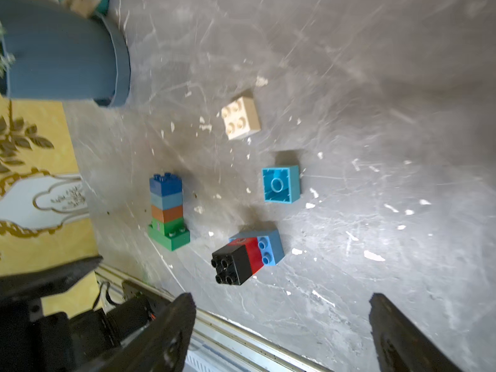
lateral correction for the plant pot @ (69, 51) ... 284 mm to the left
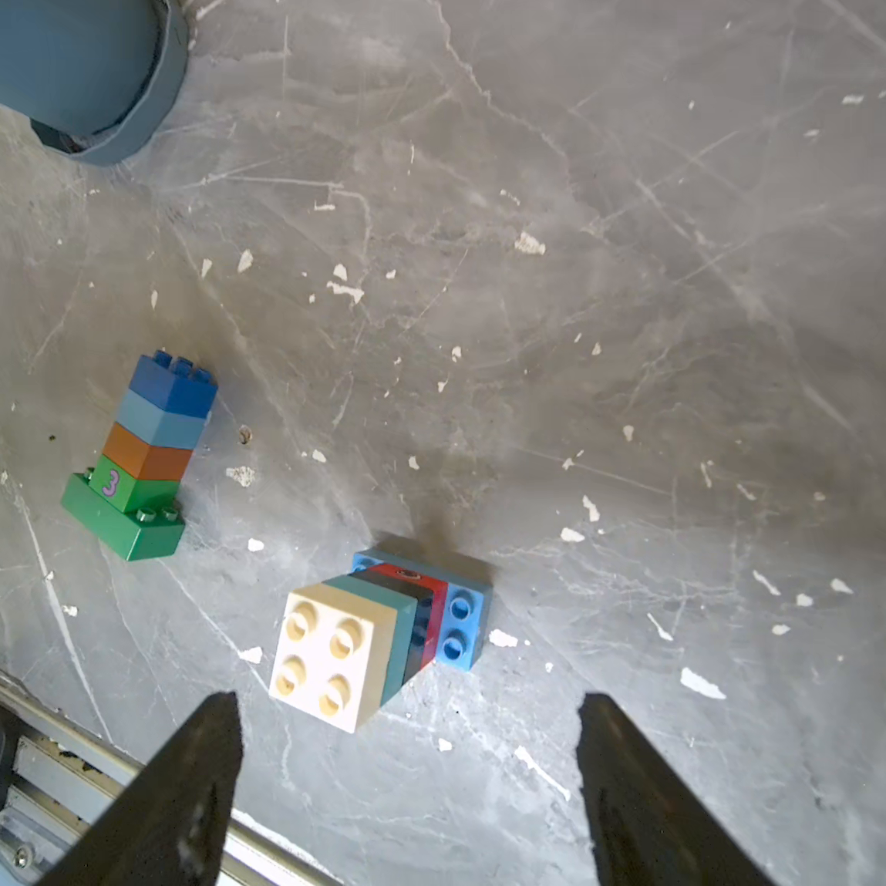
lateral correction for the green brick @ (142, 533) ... 139 mm to the left
